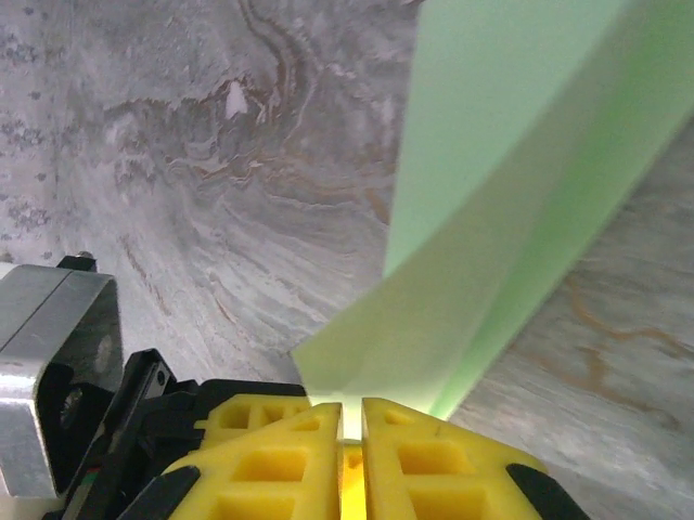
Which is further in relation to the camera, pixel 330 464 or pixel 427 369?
pixel 427 369

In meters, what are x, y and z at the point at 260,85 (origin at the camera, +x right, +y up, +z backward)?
(-0.041, 0.081, -0.195)

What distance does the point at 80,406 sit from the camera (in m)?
0.112

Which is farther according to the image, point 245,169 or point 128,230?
point 128,230

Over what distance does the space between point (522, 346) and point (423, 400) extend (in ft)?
0.130

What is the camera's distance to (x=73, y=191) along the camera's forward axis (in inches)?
20.34

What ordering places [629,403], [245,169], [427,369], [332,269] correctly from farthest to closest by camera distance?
[245,169] > [332,269] > [427,369] > [629,403]

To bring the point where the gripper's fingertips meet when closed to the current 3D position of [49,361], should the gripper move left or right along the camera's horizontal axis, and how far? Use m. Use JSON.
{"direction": "left", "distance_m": 0.064}

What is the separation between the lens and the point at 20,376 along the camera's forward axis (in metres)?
0.085

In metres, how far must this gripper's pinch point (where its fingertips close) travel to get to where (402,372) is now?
0.051

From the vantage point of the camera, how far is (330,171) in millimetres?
164

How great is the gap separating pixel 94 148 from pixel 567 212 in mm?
458

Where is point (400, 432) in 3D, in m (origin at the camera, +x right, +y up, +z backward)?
(0.009, -0.030, -0.074)

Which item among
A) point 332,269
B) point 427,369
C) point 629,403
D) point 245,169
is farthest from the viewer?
point 245,169

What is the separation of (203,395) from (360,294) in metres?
0.066

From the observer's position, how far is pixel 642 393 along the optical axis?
0.093 metres

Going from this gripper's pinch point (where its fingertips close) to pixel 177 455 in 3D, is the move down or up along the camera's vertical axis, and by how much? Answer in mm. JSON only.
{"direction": "down", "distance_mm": 27}

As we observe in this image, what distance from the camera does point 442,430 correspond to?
74mm

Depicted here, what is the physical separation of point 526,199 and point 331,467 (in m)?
0.081

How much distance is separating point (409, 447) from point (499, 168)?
7.7 centimetres

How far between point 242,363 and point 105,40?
12.94 inches

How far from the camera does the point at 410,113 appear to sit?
134 mm

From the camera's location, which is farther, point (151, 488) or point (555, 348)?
point (555, 348)

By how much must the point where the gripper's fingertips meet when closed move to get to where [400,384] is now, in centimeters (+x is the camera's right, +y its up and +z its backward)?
(1.6, -0.6, -4.9)

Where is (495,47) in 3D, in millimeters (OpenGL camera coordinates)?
(39, 57, -112)

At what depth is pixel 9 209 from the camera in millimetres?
590

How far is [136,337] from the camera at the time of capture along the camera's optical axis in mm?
369
